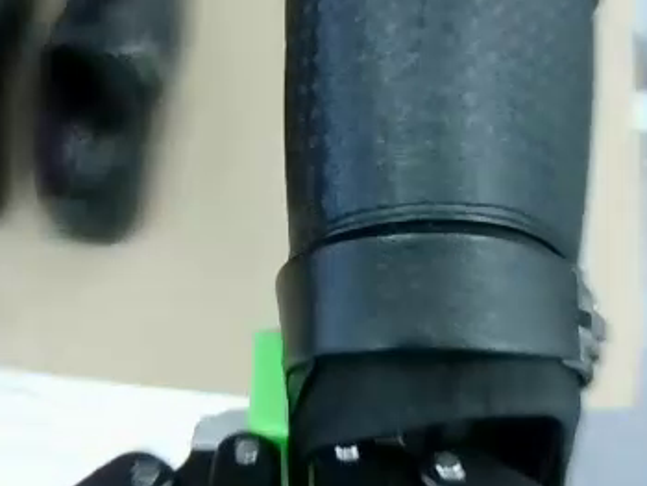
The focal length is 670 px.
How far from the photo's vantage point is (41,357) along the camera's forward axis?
45.9 cm

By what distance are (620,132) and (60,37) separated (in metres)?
0.421

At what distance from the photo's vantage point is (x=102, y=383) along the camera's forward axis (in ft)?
1.519

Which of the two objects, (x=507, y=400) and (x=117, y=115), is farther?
(x=117, y=115)

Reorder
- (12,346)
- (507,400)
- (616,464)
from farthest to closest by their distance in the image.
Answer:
(616,464)
(12,346)
(507,400)

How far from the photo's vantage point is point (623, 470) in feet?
4.701

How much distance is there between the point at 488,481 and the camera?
0.099 metres

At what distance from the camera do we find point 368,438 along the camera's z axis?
10.6cm

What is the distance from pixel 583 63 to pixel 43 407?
591 mm

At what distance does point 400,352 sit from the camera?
0.108 m

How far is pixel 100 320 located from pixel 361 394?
1.296ft

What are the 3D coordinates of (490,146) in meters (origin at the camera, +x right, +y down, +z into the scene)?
(0.030, -0.017, 0.115)

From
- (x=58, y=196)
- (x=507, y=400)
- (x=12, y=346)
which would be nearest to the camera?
(x=507, y=400)

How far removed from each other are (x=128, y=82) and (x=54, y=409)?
1.152 feet

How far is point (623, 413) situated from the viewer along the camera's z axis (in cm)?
143.9

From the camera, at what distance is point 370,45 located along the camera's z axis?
11.9 cm

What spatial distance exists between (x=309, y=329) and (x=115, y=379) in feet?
1.268

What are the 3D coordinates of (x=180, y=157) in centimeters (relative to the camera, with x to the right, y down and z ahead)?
(-10.3, -6.0, 47.2)

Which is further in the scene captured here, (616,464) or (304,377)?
(616,464)

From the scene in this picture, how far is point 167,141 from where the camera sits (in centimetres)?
47.1

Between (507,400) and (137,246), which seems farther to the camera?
(137,246)

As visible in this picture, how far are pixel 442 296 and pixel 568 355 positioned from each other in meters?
0.026

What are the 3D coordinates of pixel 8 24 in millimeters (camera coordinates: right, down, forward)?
(-223, -151, 420)
